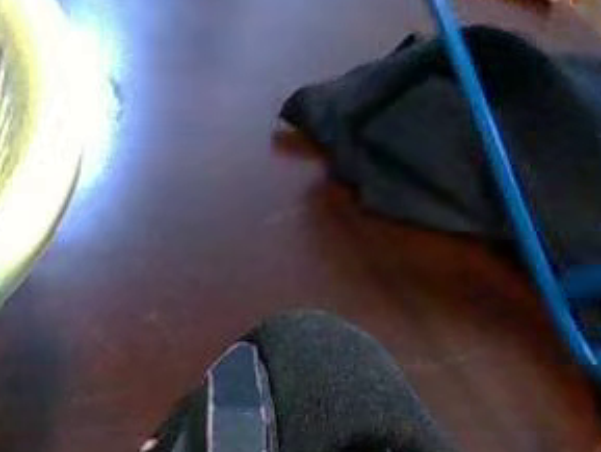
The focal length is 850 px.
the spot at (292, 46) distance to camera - 51cm.
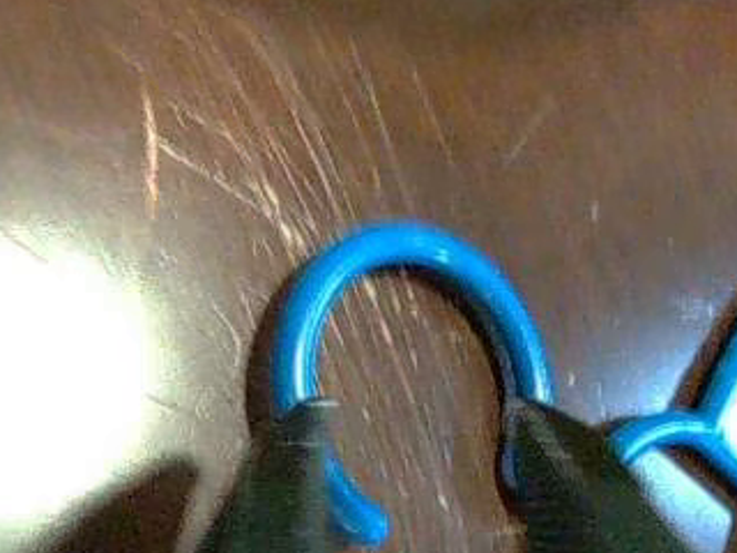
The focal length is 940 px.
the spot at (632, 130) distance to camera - 19cm.
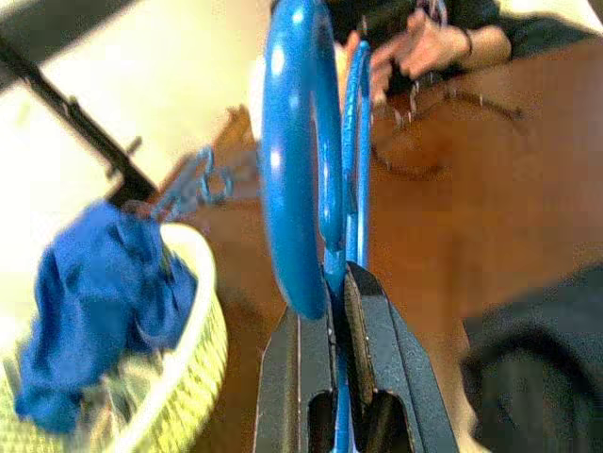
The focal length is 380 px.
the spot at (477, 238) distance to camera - 31cm.
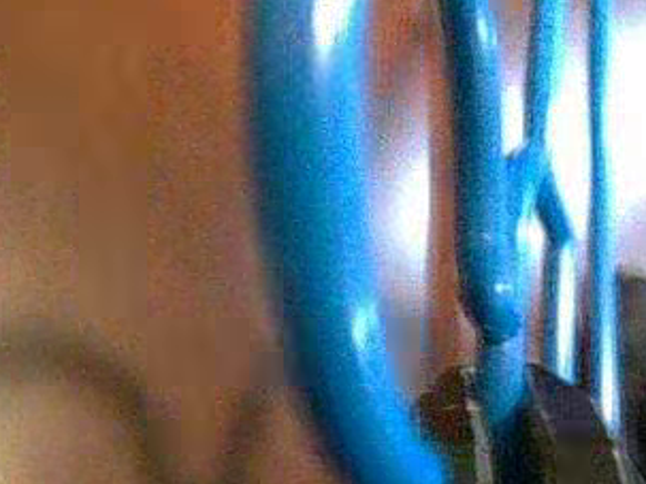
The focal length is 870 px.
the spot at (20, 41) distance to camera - 14cm.
